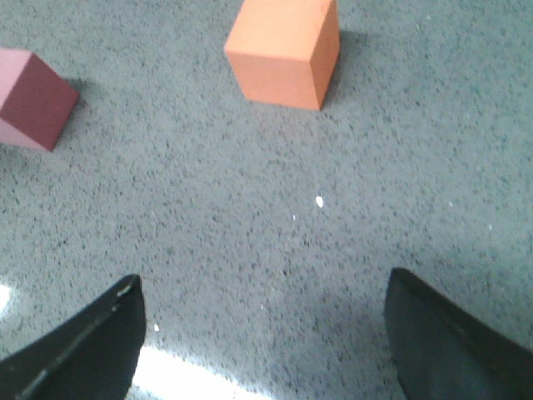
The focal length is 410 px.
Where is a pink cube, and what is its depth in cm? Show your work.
Location: (37, 100)
Edges: (39, 58), (39, 148)
Apparent size = 148 - 58 = 90 px
Physical size ≈ 7.2 cm
Depth = focal length × physical size / apparent size = 410 × 7.2 / 90 = 32.8 cm
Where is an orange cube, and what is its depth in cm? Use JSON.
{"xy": [284, 43], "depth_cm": 26.8}
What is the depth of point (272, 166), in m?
0.30
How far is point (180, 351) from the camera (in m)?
0.27
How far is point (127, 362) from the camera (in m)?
0.10
